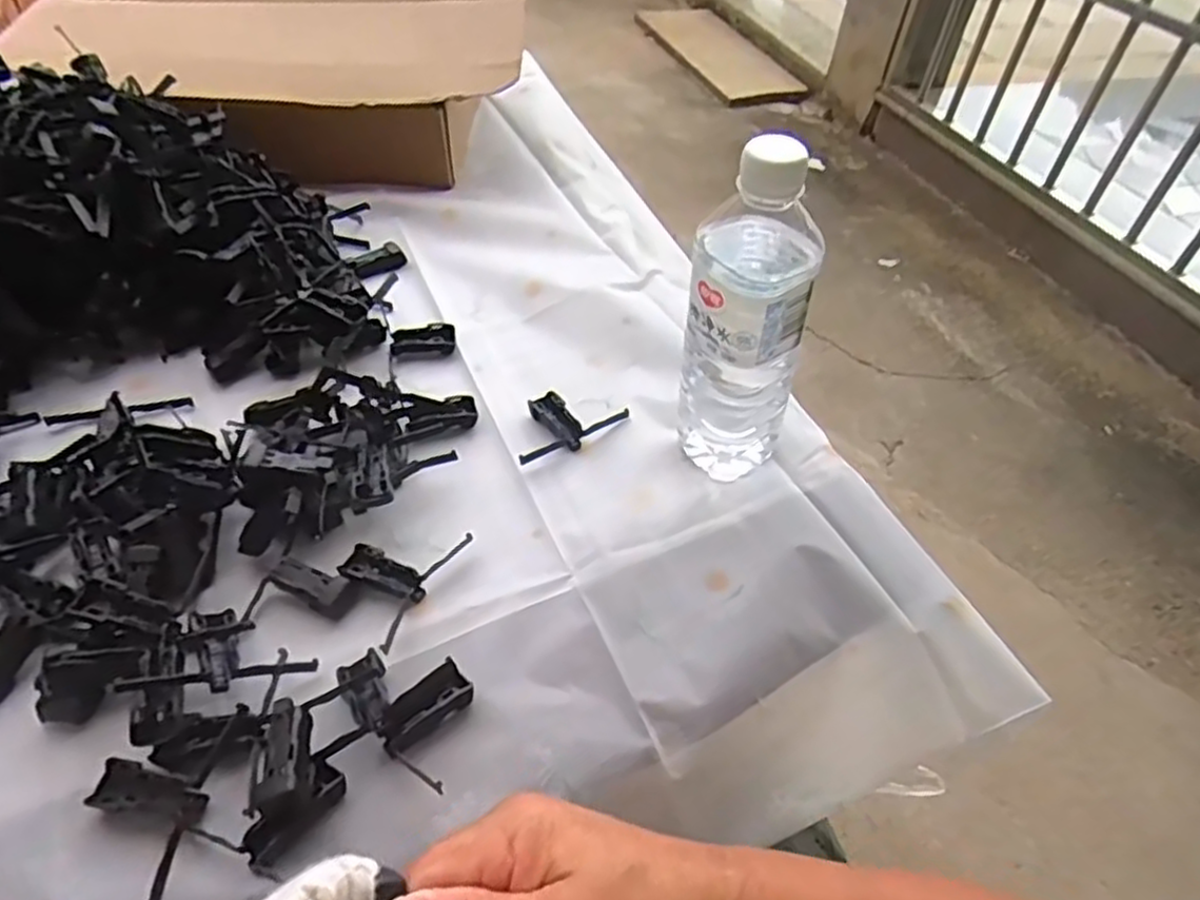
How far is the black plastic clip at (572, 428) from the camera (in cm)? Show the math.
Opposite edges: (519, 461), (629, 410)
Physical size ≈ 8.4 cm
Apparent size = √((629 − 519)² + (461 − 410)²) = 121 px
Focal length ≈ 750 px
Distance = focal length × physical size ÷ apparent size = 750 × 8.4 ÷ 121 = 52.1 cm
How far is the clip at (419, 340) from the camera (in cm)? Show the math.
Opposite edges: (389, 344), (456, 341)
Physical size ≈ 5.0 cm
Apparent size = √((456 − 389)² + (344 − 341)²) = 67 px
Distance = focal length × physical size ÷ apparent size = 750 × 5.0 ÷ 67 = 56.0 cm
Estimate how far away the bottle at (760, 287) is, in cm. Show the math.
Opposite edges: (793, 135), (709, 478)
Physical size ≈ 20.4 cm
Apparent size = √((793 − 709)² + (478 − 135)²) = 353 px
Distance = focal length × physical size ÷ apparent size = 750 × 20.4 ÷ 353 = 43.3 cm
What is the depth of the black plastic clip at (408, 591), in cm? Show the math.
Opposite edges: (472, 532), (381, 654)
Physical size ≈ 8.6 cm
Apparent size = √((472 − 381)² + (654 − 532)²) = 152 px
Distance = focal length × physical size ÷ apparent size = 750 × 8.6 ÷ 152 = 42.4 cm
